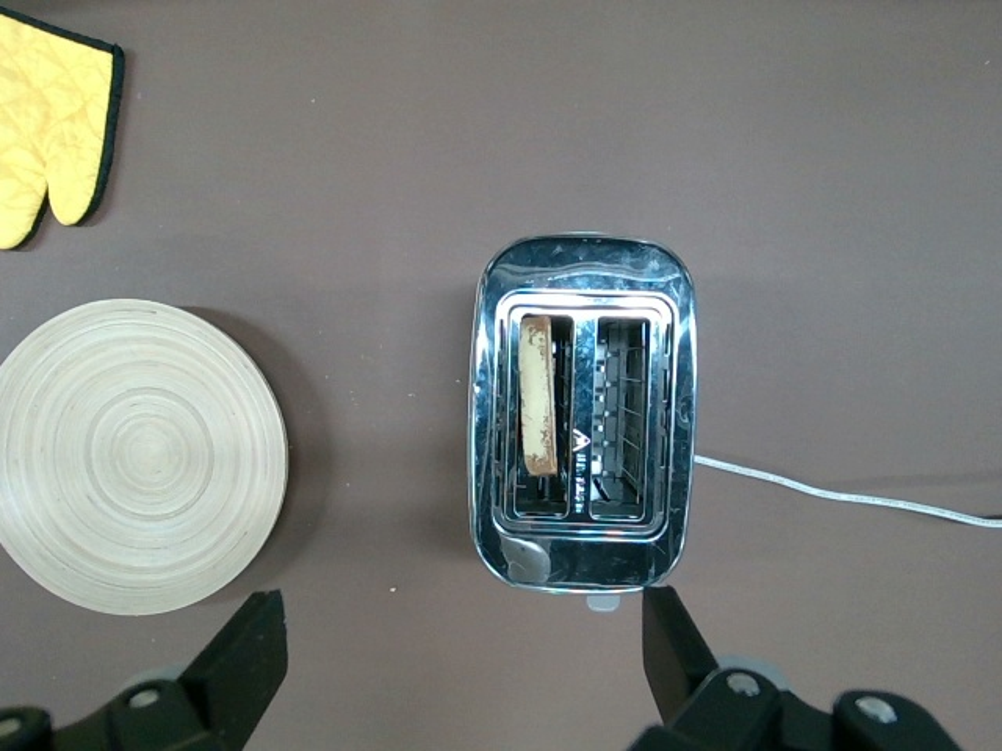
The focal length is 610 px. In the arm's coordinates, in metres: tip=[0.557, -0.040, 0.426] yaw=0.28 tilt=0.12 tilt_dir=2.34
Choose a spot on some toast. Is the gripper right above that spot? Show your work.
Toast: at (536, 416)
Going straight down, the gripper lands at: (506, 460)
Gap right in the image ≈ 0.021 m
Gap up in the image ≈ 0.032 m
Image right, in the arm's axes = (cos(yaw), sin(yaw)) = (cos(0.28), sin(0.28)) = (0.961, 0.276)
Image up, in the arm's axes = (-sin(yaw), cos(yaw)) = (-0.276, 0.961)
Move = gap right × image right + gap up × image up = 0.021 × (0.961, 0.276) + 0.032 × (-0.276, 0.961) = (0.011, 0.037) m
New position = tip + move = (0.557, -0.040) + (0.011, 0.037) = (0.568, -0.003) m
Distance to move = √(0.011² + 0.037²) = 0.039 m
Lined up (within 0.02 m)? 0.039 ≥ 0.02, so no
